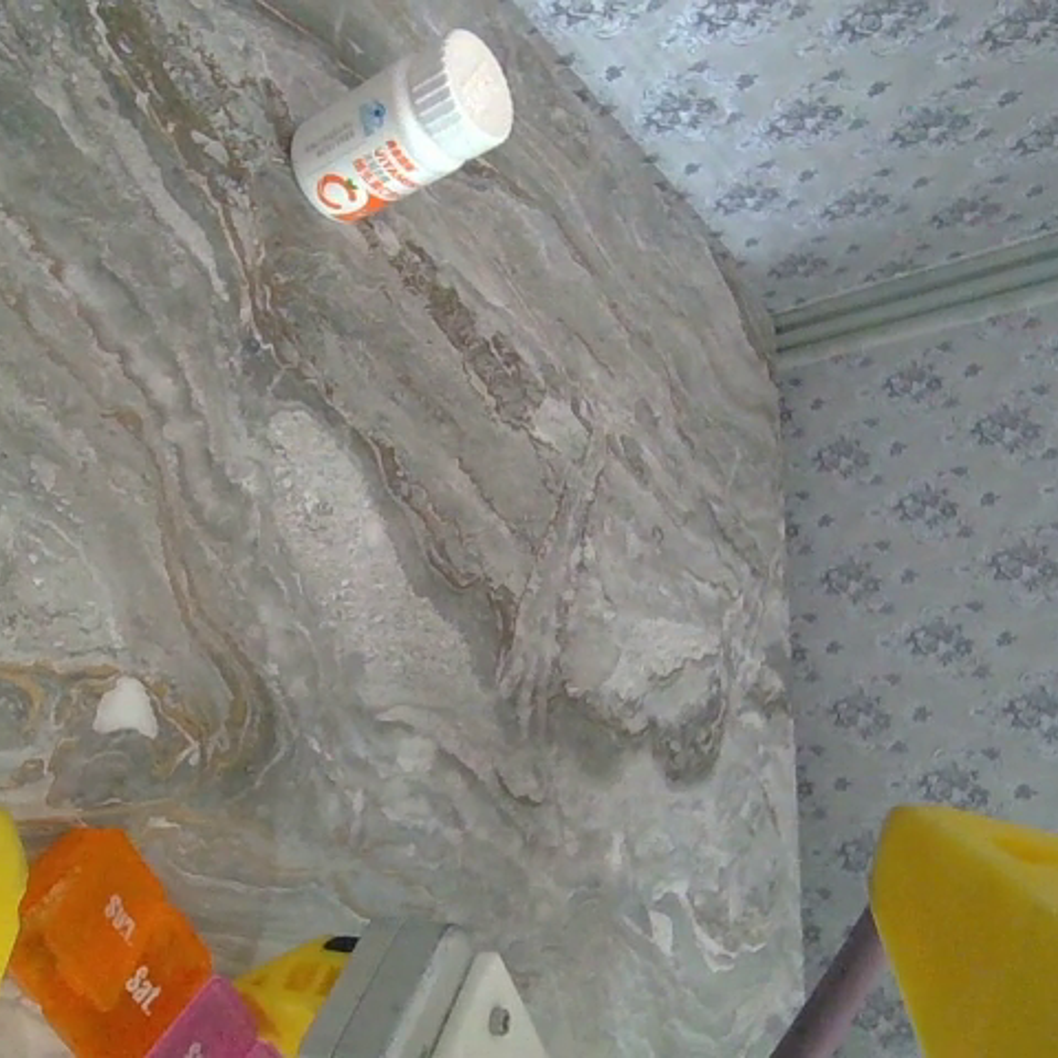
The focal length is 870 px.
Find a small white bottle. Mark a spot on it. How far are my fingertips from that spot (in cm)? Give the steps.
Where the fingertips would meet: pixel (446, 855), depth ~ 9.3 cm
Small white bottle: pixel (435, 111), depth ~ 30.3 cm
Forward = object depth - fingertip depth = 30.3 - 9.3 = 21.0 cm
Right of the fingertips ~ -0.1 cm
Down from the fingertips ~ -18.3 cm
Distance = sqrt(forward**2 + right**2 + down**2) = sqrt(21.0**2 + (-0.1)**2 + (-18.3)**2) = 27.9 cm
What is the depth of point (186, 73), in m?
0.32
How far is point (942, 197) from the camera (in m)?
0.66
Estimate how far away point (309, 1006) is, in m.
0.26
